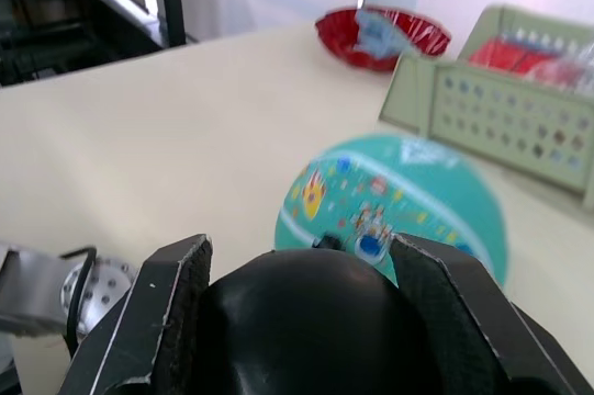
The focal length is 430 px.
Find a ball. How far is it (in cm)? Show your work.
Position in the image: (379, 185)
Opposite edges: (290, 189), (504, 228)
Size in the image = sqrt((504 - 290)**2 + (228 - 189)**2) = 218 px
True size ~ 15.1 cm
Distance from the camera = focal length * true size / size in the image = 430 * 15.1 / 218 = 29.8 cm
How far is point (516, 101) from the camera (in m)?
0.48
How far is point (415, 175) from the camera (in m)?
0.28
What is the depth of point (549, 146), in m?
0.48
